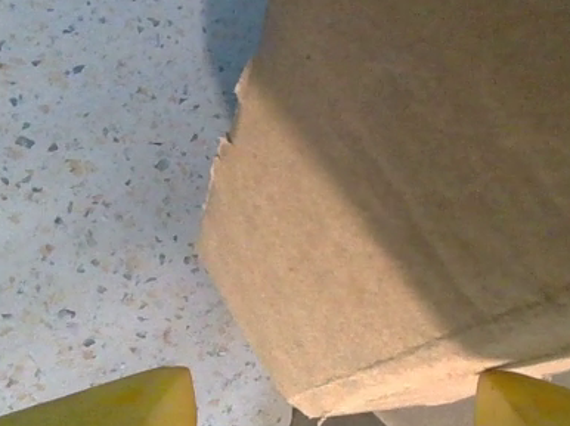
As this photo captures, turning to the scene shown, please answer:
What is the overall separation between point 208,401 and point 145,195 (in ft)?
0.223

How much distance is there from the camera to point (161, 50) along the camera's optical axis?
19.4cm

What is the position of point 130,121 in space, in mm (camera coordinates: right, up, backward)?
(-49, 29, -187)

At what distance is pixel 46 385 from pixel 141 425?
108 millimetres

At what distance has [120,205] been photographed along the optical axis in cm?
18.2

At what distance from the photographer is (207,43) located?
7.91 inches

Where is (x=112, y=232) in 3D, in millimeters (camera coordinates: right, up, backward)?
(-52, -6, -180)

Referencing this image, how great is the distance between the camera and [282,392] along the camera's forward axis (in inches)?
6.83

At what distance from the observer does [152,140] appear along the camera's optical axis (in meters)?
0.189

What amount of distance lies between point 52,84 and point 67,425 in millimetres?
131

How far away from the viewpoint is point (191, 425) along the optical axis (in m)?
0.095

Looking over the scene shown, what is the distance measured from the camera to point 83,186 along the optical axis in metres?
0.179

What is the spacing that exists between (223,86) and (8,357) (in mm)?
107

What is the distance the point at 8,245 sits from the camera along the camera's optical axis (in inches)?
6.65

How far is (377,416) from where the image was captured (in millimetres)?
205

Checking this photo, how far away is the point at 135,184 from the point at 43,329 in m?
0.050

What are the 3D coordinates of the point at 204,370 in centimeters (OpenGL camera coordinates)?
(-2.5, -5.0, -18.5)

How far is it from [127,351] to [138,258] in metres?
0.028
